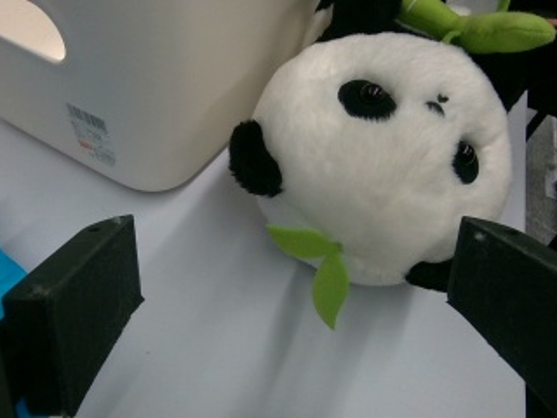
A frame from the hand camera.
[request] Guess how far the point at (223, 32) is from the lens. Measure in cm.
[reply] 16.7
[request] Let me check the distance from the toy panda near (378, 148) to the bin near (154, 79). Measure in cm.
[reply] 9.6
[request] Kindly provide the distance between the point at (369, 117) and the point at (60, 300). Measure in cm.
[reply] 13.5
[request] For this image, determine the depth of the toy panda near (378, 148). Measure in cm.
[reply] 15.5
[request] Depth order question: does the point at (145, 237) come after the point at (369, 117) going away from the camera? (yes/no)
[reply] Yes.
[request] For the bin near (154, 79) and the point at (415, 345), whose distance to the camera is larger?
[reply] point at (415, 345)
